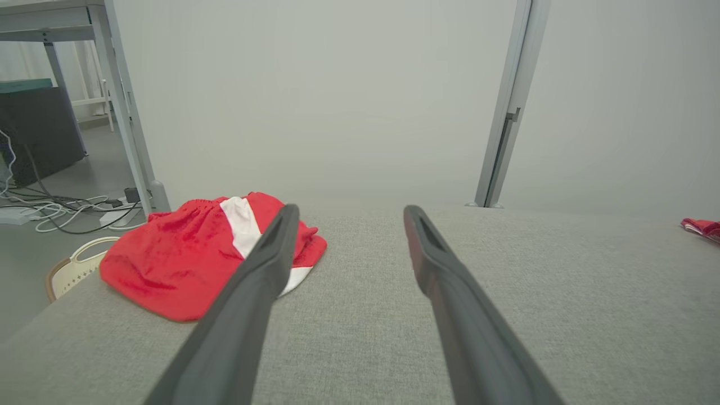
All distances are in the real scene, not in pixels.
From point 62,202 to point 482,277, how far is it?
1.71 meters

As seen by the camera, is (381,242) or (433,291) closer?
(433,291)

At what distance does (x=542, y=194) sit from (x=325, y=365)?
0.76 metres

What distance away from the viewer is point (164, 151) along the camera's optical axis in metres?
0.81

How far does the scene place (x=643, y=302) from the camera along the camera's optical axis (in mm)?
260

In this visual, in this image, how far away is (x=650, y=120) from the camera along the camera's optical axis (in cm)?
63.1

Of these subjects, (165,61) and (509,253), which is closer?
(509,253)

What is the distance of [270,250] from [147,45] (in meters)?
0.89

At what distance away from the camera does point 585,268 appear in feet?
1.01

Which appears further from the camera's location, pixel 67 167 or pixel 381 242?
pixel 67 167

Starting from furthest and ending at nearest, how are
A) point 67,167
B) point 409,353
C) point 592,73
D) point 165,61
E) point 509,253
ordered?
point 67,167 → point 165,61 → point 592,73 → point 509,253 → point 409,353

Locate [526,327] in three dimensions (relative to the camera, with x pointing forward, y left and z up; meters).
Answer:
(0.236, -0.147, -0.117)

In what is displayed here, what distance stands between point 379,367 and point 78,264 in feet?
2.84

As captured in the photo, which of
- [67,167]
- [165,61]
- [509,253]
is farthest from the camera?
[67,167]

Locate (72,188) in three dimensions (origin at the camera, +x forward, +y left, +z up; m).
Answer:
(1.334, 1.464, 0.030)

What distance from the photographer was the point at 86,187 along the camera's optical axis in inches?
53.05

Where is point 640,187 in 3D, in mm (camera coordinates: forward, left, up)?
(700, -753, 19)

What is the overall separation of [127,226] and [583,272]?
138.8 centimetres

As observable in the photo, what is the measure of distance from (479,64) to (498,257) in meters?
0.50

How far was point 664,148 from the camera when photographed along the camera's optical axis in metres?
0.65

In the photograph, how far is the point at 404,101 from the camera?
26.74 inches

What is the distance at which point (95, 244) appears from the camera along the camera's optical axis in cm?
70.6

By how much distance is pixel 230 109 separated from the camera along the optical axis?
732 mm
